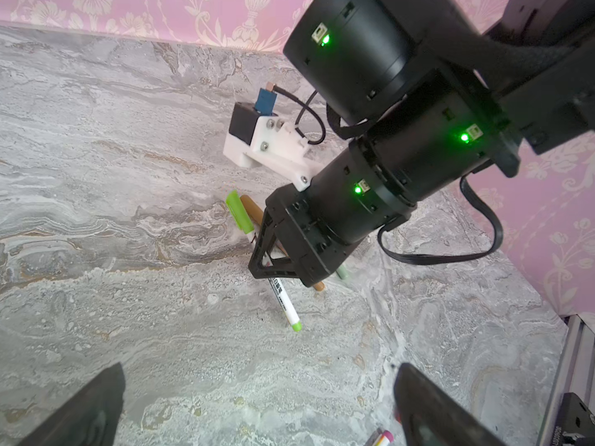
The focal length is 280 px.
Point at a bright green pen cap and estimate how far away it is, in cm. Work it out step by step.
Location: (233, 200)
Endpoints: (229, 193), (248, 232)
Size in pixels = √((248 − 229)² + (232 − 193)²) = 43 px
Actual size ≈ 4.5 cm
Distance from the camera = focal length × actual size / size in pixels = 280 × 4.5 / 43 = 29.3 cm
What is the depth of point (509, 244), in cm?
58.5
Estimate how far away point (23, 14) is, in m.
0.372
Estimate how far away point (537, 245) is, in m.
0.552
